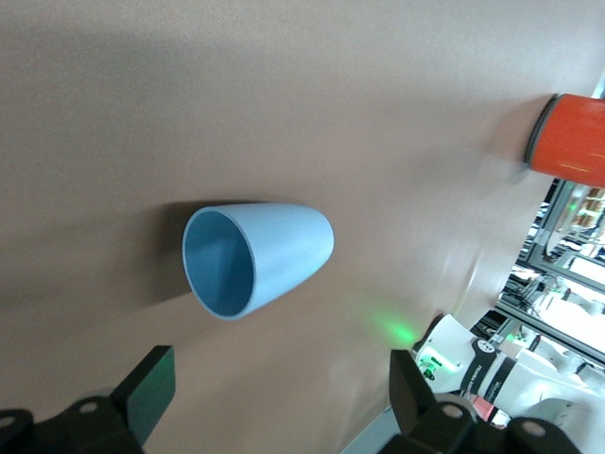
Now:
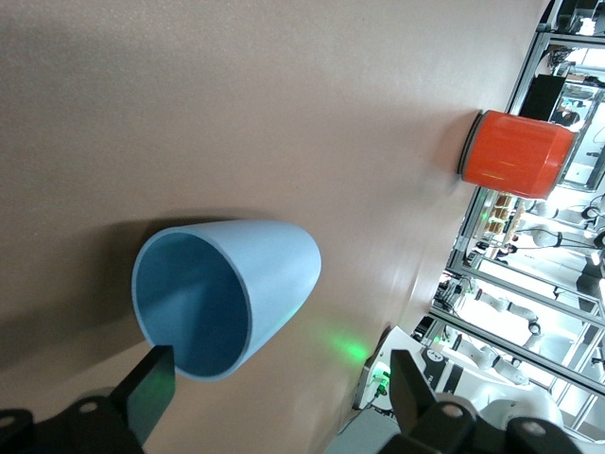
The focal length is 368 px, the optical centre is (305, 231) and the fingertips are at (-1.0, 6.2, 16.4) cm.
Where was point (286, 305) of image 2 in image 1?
[293, 273]
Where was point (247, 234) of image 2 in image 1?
[265, 215]
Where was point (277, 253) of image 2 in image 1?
[288, 231]
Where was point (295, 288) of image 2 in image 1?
[303, 260]
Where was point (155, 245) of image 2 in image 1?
[197, 219]
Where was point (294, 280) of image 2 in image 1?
[302, 254]
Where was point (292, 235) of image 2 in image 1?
[307, 217]
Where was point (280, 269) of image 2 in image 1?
[289, 244]
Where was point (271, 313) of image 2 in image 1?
[278, 278]
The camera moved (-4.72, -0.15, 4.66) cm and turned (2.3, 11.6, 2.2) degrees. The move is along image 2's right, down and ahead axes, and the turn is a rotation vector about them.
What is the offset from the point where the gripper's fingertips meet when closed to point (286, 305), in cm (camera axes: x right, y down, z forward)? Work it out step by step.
In image 1: (293, 273)
Lens distortion: small
Without the rotation = (293, 273) rotated by (-2.3, -11.6, -2.2) degrees = (219, 291)
Disparity in x = 219 - 286 = -67 px
Pixels from centre = 219 - 305 = -86 px
Depth = (focal length * move right - pixels from centre * move ahead) / disparity = (368 * (-4.72) - (-86) * 4.66) / (-67) = (-1736.96 - (-400.76)) / (-67) = -1336.2 / (-67) = 19.9 cm
Right of the camera = (x - centre x) * depth / focal length = (286 - 305) * 19.9 / 368 = -1.0 cm
Down from the camera = (y - centre y) * depth / focal length = (305 - 231) * 19.9 / 368 = 4.0 cm
Offset = (right, down, depth) - fingertips = (-1.0, 4.0, 19.9) - (-1.0, 6.2, 16.4) = (0.0, -2.2, 3.5) cm
Between the fingers? no
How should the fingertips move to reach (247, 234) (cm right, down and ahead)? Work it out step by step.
In image 1: (265, 215)
Lens distortion: small
Without the rotation = (265, 215) rotated by (-2.3, -11.6, -2.2) degrees = (187, 233)
Disparity in x = 187 - 247 = -60 px
Pixels from centre = 187 - 305 = -118 px
Depth = (focal length * move right - pixels from centre * move ahead) / disparity = (368 * (-4.72) - (-118) * 4.66) / (-60) = (-1736.96 - (-549.88)) / (-60) = -1187.08 / (-60) = 19.8 cm
Right of the camera = (x - centre x) * depth / focal length = (247 - 305) * 19.8 / 368 = -3.1 cm
Down from the camera = (y - centre y) * depth / focal length = (234 - 231) * 19.8 / 368 = 0.2 cm
Offset = (right, down, depth) - fingertips = (-3.1, 0.2, 19.8) - (-1.0, 6.2, 16.4) = (-2.1, -6.0, 3.4) cm
Between the fingers? no
